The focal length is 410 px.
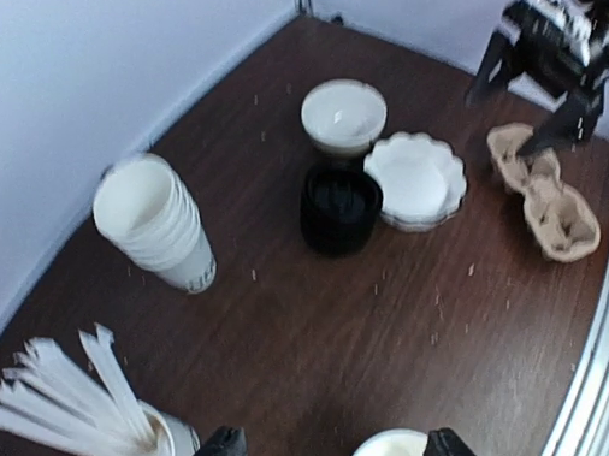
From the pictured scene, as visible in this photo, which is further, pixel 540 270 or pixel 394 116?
pixel 394 116

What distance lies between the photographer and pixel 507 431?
378 millimetres

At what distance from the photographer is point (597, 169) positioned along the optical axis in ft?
1.755

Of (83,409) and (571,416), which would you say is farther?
(571,416)

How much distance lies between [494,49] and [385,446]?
36.6 centimetres

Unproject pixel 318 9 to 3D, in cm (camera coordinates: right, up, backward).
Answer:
(2.5, 48.9, -81.7)

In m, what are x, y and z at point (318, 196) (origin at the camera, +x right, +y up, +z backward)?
(0.016, 0.036, -0.460)

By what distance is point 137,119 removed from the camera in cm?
61.8

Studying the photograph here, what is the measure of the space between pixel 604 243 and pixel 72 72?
78.8 cm

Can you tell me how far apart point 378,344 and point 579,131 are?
0.311 metres

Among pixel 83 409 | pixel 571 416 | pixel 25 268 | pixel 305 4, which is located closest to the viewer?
pixel 83 409

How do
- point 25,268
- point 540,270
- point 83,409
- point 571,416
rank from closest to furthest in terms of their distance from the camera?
1. point 83,409
2. point 571,416
3. point 540,270
4. point 25,268

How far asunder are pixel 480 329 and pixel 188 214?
0.354m

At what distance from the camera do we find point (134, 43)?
536mm

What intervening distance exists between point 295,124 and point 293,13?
356 mm

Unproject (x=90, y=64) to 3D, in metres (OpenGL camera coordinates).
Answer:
(-0.304, 0.231, -0.489)

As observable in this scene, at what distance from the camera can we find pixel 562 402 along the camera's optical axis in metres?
0.383

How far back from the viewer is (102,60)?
0.503 metres

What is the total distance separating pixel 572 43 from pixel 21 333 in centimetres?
74.6

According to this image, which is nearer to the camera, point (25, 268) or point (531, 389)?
point (531, 389)

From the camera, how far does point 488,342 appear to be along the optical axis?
432 millimetres

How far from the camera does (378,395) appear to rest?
1.372 feet

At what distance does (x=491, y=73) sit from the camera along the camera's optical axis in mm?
339
